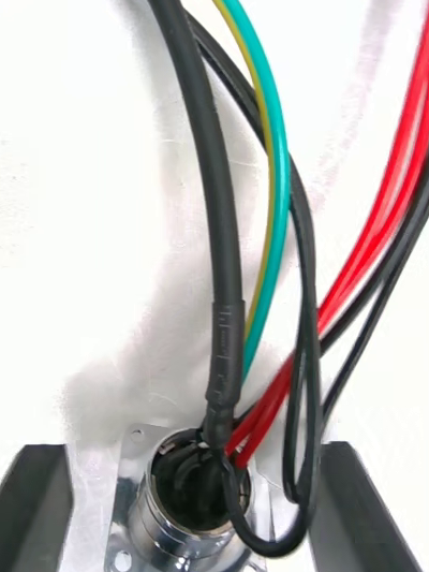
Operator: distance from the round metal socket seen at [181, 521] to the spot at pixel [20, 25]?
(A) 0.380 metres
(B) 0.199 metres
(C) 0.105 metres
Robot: C
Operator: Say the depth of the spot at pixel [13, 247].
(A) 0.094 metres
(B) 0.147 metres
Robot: A
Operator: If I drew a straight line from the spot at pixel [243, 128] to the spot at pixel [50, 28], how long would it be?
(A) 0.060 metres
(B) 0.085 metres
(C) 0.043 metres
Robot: C
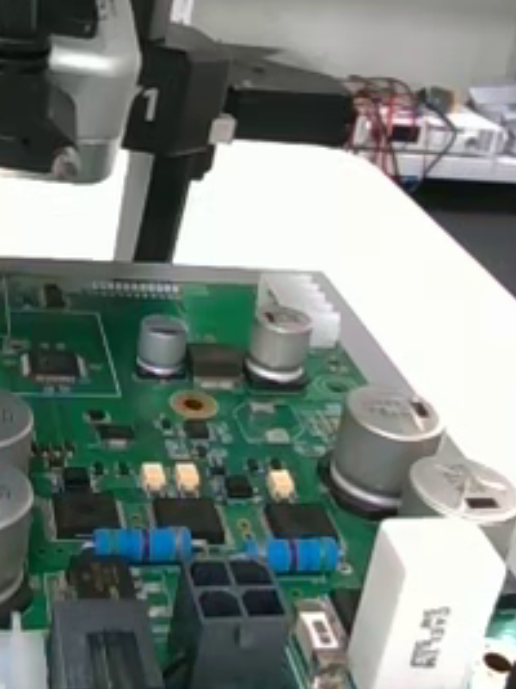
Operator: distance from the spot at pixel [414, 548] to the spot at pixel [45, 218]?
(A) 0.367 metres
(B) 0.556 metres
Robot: B
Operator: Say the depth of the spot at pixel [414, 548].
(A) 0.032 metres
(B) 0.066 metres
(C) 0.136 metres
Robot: C
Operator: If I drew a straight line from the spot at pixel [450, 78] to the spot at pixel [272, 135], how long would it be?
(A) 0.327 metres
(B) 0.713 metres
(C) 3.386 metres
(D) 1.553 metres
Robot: B
